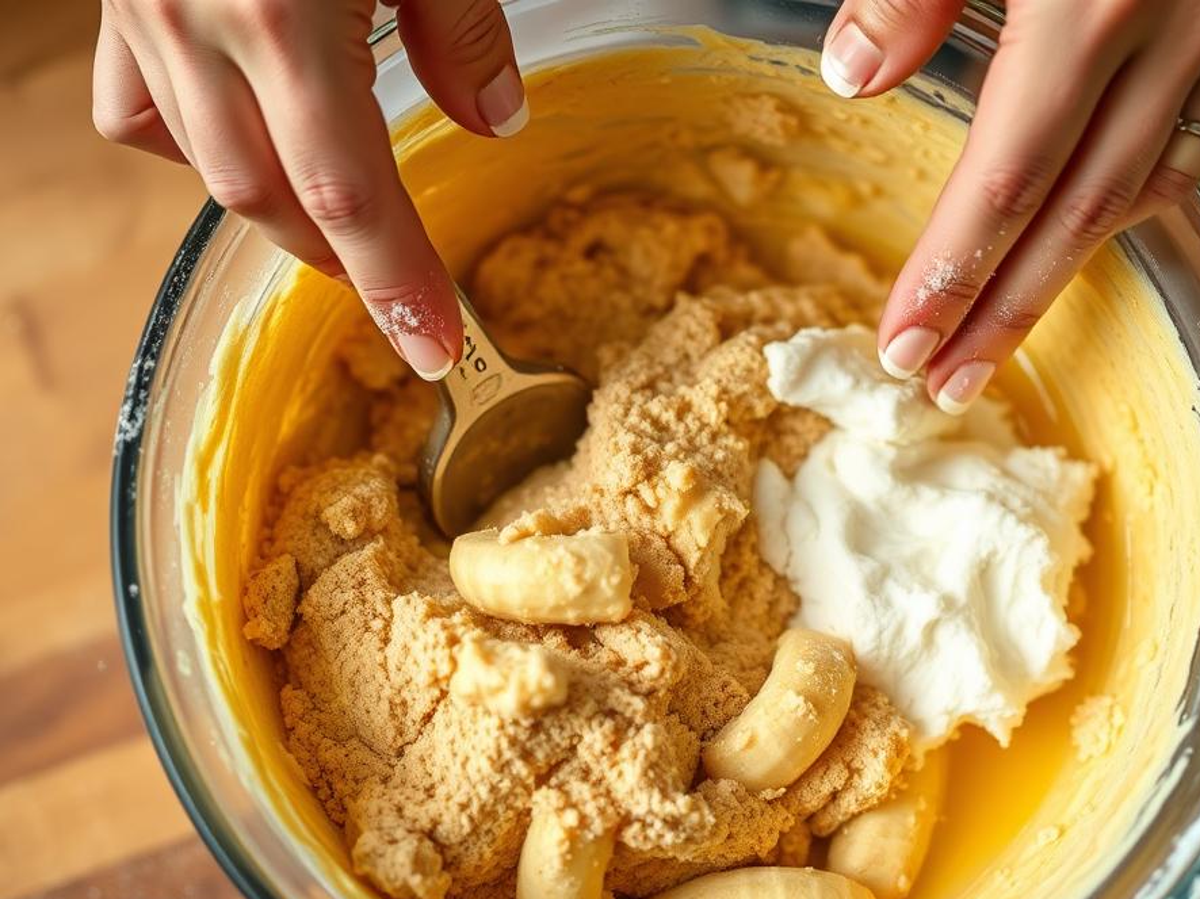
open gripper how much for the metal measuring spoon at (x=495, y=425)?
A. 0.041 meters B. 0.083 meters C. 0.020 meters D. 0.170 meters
A
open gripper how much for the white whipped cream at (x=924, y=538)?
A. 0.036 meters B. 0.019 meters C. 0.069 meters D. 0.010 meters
C
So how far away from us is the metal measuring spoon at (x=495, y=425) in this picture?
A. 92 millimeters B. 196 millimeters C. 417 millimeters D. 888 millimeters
C
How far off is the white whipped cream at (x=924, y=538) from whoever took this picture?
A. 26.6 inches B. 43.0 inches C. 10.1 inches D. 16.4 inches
D
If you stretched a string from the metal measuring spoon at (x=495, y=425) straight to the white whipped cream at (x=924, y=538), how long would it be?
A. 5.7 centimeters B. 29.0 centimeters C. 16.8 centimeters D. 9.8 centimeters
D
